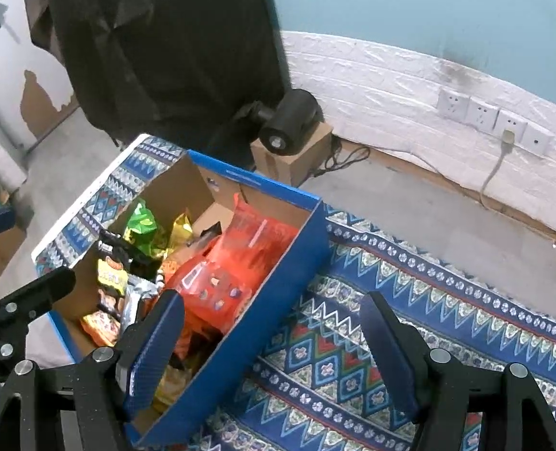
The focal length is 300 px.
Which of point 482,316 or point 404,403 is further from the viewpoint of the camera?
point 482,316

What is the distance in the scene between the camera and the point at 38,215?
121.3 cm

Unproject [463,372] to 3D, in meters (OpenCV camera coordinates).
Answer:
(0.053, 0.042, 0.065)

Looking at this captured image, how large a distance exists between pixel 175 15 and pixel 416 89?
0.641 m

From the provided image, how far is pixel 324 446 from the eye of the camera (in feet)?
0.837

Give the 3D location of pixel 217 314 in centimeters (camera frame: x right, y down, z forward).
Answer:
(-5.6, 8.4, 26.8)

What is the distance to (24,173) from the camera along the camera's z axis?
1.467 m

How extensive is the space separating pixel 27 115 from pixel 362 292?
2631 mm

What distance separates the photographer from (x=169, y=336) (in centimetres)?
9.6

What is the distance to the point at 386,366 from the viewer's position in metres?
0.085

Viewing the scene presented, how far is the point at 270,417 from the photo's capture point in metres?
0.273

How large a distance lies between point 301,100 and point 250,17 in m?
0.318

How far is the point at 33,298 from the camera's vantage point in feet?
0.373

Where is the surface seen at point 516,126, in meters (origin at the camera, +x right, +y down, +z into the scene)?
(0.616, -0.250, 0.549)

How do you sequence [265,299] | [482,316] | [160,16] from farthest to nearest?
1. [160,16]
2. [482,316]
3. [265,299]

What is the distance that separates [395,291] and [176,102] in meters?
0.639

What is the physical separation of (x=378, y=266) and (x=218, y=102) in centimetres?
63.9

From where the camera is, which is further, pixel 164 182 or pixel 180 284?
pixel 164 182

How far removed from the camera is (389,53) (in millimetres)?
650

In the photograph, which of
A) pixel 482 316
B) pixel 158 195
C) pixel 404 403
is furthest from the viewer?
pixel 158 195

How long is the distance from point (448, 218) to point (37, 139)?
2.772 metres

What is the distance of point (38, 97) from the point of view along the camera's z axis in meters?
1.622

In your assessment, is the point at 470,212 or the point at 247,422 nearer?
the point at 247,422
